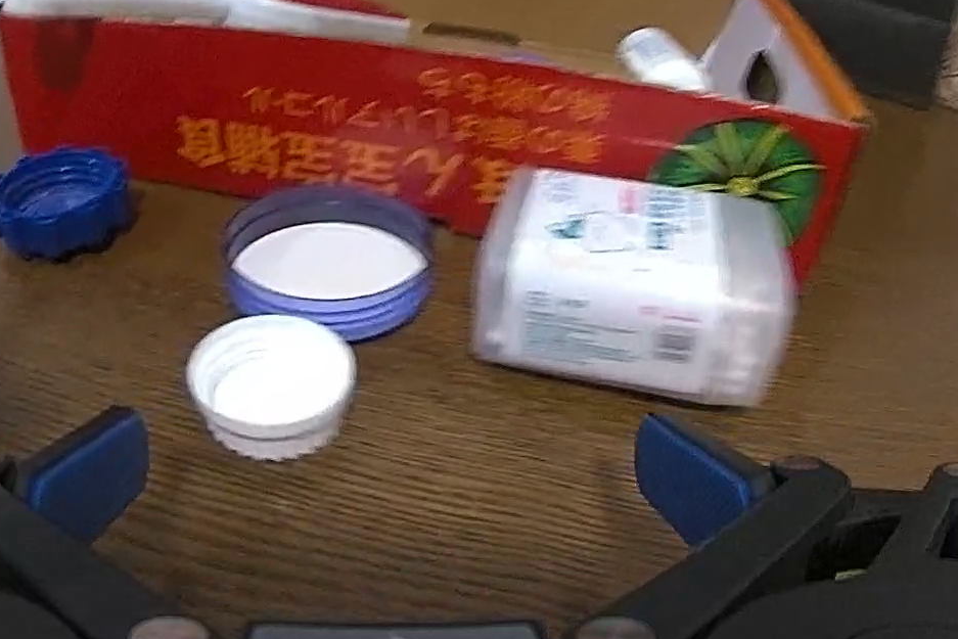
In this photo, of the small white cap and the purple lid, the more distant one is the purple lid.
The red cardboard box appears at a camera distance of 10 inches.
